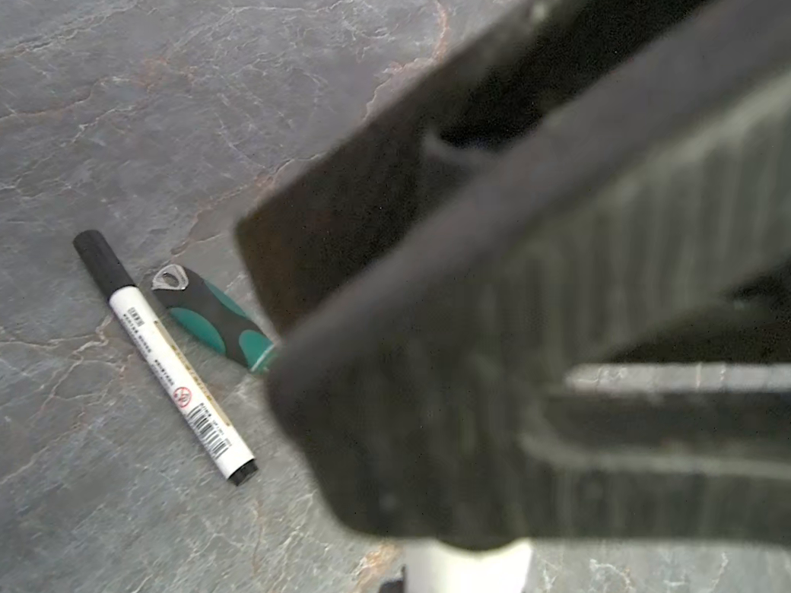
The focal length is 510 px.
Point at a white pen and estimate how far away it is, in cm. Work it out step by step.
Location: (222, 442)
Edge pixels: (80, 233), (247, 478)
Size in pixels = √((247 - 80)² + (478 - 233)²) = 297 px
Physical size ≈ 14.0 cm
Depth = focal length × physical size / size in pixels = 510 × 14.0 / 297 = 24.0 cm
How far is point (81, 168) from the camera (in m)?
0.275
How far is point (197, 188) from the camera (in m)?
0.293
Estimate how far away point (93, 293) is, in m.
0.250
